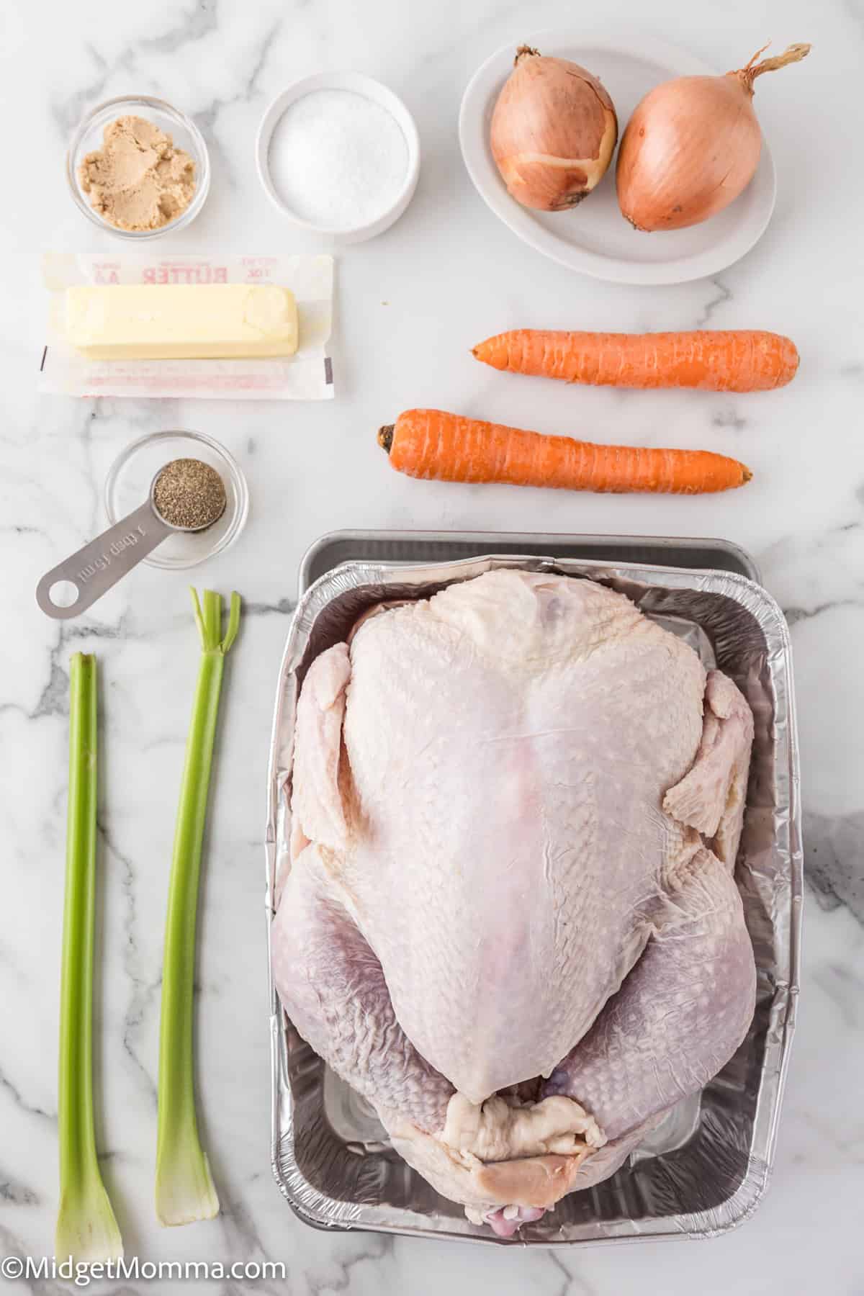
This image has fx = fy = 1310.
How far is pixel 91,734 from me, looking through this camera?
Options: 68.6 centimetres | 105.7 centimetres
68.6 centimetres
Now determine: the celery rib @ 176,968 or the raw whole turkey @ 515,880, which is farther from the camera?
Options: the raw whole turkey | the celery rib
the celery rib
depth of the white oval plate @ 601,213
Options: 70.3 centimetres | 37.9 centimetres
70.3 centimetres
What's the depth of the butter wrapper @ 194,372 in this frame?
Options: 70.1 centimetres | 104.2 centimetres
70.1 centimetres
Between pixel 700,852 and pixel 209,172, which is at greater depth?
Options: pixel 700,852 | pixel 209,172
pixel 209,172
